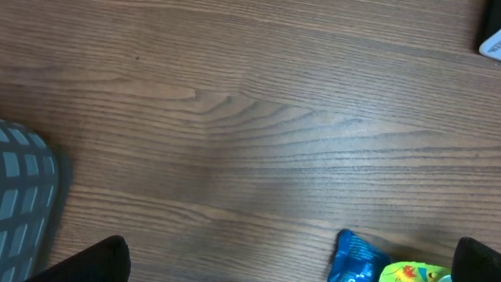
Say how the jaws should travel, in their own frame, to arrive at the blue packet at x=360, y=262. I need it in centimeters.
The TCP reaches the blue packet at x=360, y=262 after a tool-frame translation of 7.5 cm to the right, 17.1 cm down and 15.7 cm forward.

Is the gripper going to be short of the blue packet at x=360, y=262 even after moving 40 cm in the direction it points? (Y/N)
N

